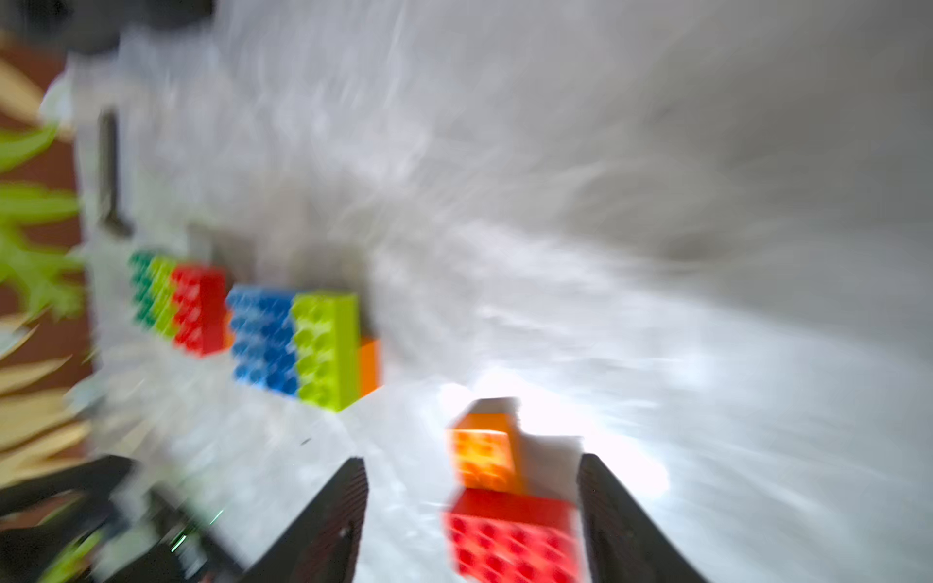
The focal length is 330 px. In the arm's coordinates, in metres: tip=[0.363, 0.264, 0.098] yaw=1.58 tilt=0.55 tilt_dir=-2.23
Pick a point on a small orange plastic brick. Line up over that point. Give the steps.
Small orange plastic brick: at (484, 436)
Going straight down, the gripper lands at: (540, 370)
Error right in the picture ≈ -0.024 m
Error up in the picture ≈ -0.033 m
Picture right, in the arm's axes = (cos(yaw), sin(yaw)) = (cos(1.58), sin(1.58)) = (-0.009, 1.000)
Picture up, in the arm's axes = (-sin(yaw), cos(yaw)) = (-1.000, -0.009)
Move = error right × picture right + error up × picture up = -0.024 × (-0.009, 1.000) + (-0.033) × (-1.000, -0.009) = (0.033, -0.024) m
Target = tip + move = (0.363, 0.264) + (0.033, -0.024) = (0.396, 0.240) m
Length of the move = √(0.033² + (-0.024)²) = 0.041 m
Lined up to begin with (within 0.02 m)? 0.041 ≥ 0.02, so no
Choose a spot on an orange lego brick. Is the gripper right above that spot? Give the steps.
Orange lego brick: at (371, 363)
Going straight down, the gripper lands at: (540, 370)
Error right in the picture ≈ -0.109 m
Error up in the picture ≈ -0.011 m (measured parallel to the ground, though from here the point appears above the landing spot)
Picture right, in the arm's axes = (cos(yaw), sin(yaw)) = (cos(1.58), sin(1.58)) = (-0.009, 1.000)
Picture up, in the arm's axes = (-sin(yaw), cos(yaw)) = (-1.000, -0.009)
Move = error right × picture right + error up × picture up = -0.109 × (-0.009, 1.000) + (-0.011) × (-1.000, -0.009) = (0.012, -0.109) m
Target = tip + move = (0.363, 0.264) + (0.012, -0.109) = (0.375, 0.155) m
Length of the move = √(0.012² + (-0.109)²) = 0.110 m
Lined up (within 0.02 m)? 0.110 ≥ 0.02, so no
